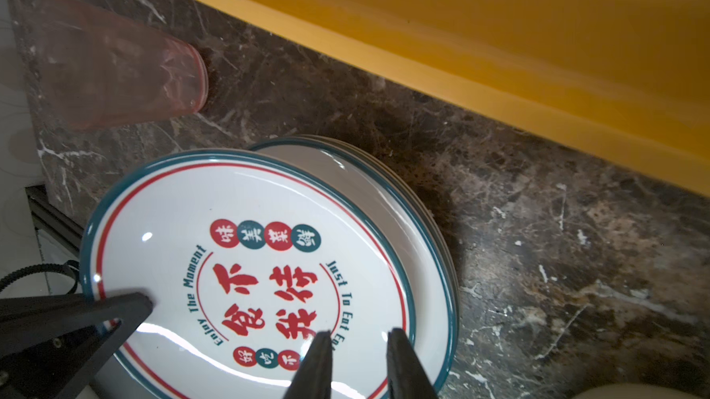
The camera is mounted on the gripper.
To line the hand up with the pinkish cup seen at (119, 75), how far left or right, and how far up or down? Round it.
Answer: left 0.15 m, up 0.07 m
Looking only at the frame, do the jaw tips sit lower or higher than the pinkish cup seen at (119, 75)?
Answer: lower
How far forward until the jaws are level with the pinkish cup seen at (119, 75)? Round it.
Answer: ~0.12 m
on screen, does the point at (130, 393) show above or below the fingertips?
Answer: below
